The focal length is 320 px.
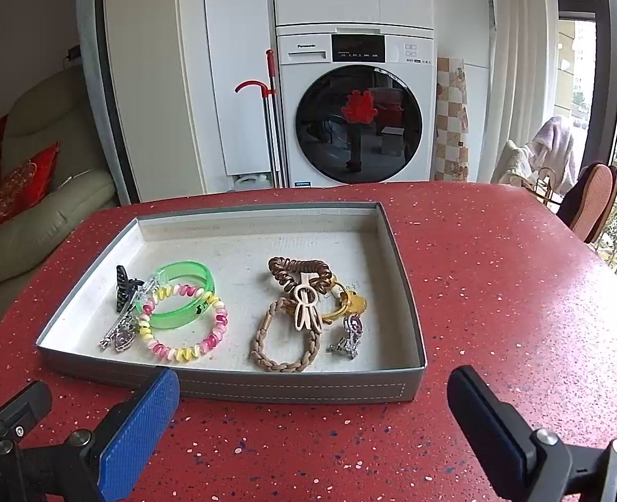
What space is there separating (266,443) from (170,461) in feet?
0.205

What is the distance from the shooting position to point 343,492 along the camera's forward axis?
5.23 inches

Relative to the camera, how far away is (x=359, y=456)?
0.492 ft

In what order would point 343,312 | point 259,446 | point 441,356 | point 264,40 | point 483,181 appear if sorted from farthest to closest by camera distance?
point 483,181 → point 264,40 → point 343,312 → point 441,356 → point 259,446

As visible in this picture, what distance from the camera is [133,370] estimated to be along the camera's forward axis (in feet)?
0.560

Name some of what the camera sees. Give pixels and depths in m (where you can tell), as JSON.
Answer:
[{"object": "green bangle", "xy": [182, 296]}, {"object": "braided band", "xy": [279, 345]}, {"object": "heart charm", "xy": [121, 332], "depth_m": 0.229}, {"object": "small charm", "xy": [349, 333], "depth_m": 0.212}, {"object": "grey tray", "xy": [299, 391], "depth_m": 0.170}, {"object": "stacked washer", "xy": [356, 122], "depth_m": 1.159}]

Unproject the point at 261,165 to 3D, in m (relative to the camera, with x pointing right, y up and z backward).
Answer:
(-0.197, 0.365, -1.307)

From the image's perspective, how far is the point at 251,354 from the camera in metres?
0.209

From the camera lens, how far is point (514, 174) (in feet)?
2.288

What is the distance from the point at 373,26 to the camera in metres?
0.941

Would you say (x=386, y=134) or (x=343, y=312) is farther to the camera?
(x=386, y=134)

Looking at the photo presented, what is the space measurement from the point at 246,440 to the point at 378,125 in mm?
1212

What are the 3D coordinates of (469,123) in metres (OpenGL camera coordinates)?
(0.739, 0.609, -1.258)

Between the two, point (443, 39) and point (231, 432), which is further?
point (443, 39)

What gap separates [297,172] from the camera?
4.204 ft

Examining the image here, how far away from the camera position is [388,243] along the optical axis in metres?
0.284

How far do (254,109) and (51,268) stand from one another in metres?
1.016

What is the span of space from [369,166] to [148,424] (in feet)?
4.216
